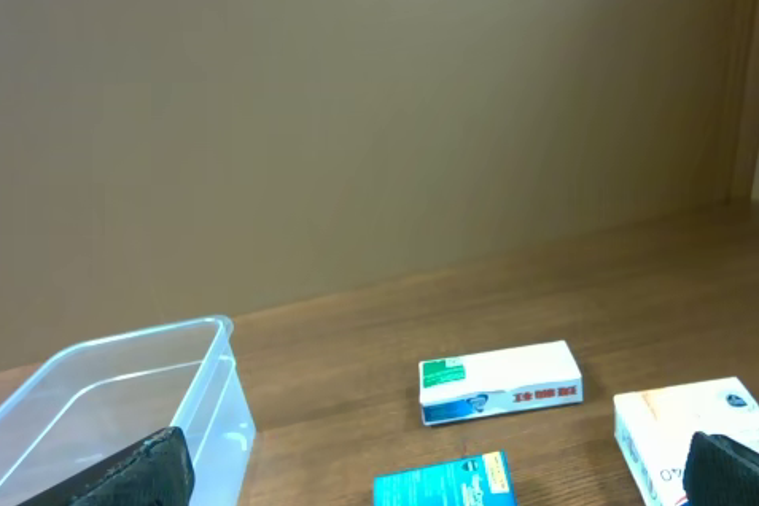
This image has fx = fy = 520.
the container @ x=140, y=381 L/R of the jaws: Left.
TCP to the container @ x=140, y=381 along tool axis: 24.4 cm.
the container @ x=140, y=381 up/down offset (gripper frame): 17.1 cm down.
